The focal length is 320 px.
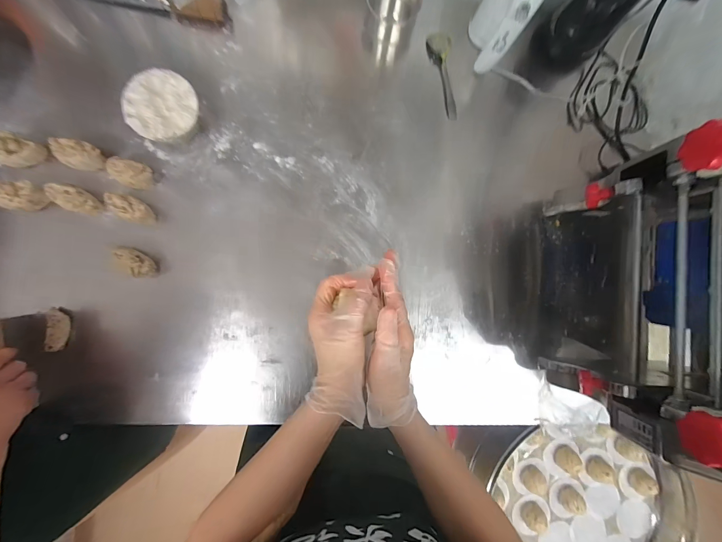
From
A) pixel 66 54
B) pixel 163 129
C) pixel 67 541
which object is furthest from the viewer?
pixel 67 541

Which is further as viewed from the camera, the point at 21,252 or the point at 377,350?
the point at 21,252

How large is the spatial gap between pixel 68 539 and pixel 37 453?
1.088 meters

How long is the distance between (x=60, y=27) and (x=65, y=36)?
0.014 meters

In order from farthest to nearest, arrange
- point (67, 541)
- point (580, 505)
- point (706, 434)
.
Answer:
point (67, 541), point (580, 505), point (706, 434)

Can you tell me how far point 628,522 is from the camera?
0.796 m

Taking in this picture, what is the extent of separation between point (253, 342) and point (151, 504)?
1252 mm

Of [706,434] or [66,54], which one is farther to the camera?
[66,54]

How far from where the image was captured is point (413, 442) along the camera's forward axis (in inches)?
14.02

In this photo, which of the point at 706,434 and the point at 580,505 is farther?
the point at 580,505

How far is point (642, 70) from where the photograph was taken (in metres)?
0.627

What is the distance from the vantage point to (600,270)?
0.608 m

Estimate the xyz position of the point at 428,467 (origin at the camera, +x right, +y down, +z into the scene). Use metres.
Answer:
(0.075, 0.217, 0.349)

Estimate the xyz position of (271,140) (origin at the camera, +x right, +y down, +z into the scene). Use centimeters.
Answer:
(-15.9, -23.2, 56.1)

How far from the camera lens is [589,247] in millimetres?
607

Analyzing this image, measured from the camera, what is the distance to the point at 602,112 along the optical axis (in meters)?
0.608

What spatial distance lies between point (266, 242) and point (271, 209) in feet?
0.193

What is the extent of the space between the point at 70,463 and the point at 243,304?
39.6cm

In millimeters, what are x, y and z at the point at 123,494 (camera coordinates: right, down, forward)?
(-931, 875, 1237)

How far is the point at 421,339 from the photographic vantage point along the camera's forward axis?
577mm

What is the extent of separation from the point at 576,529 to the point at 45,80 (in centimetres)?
154.3

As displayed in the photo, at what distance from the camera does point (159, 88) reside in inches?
19.35

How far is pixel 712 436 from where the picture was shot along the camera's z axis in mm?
280
